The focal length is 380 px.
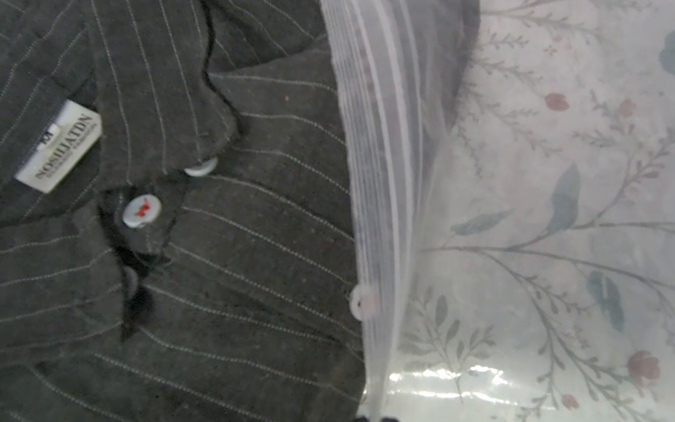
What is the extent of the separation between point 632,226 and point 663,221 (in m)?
0.011

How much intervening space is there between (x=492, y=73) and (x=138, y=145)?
0.148 meters

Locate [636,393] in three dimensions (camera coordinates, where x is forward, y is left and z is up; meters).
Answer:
(0.130, -0.116, -0.066)

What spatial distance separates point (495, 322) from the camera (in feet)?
0.483

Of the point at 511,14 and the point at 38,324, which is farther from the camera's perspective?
the point at 511,14

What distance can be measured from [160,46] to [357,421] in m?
0.146

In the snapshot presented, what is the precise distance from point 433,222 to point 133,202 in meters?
0.117

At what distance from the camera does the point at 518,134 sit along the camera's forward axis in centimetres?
15.7

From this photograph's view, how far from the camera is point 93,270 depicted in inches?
5.56

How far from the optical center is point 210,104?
15.1 cm

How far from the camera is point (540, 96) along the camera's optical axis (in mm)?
158

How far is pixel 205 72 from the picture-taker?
6.14 inches

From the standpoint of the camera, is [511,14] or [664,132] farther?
[511,14]

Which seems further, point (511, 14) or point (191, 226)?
point (511, 14)

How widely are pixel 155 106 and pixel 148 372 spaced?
0.297 feet

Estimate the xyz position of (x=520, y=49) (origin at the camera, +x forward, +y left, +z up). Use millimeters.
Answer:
(163, -82, 67)

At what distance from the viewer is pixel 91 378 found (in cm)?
13.6

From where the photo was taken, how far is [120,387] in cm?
13.5

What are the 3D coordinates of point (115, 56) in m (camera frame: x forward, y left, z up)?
(0.155, 0.084, 0.054)

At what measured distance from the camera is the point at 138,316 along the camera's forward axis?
0.140 meters

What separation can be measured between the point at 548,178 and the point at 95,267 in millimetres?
178
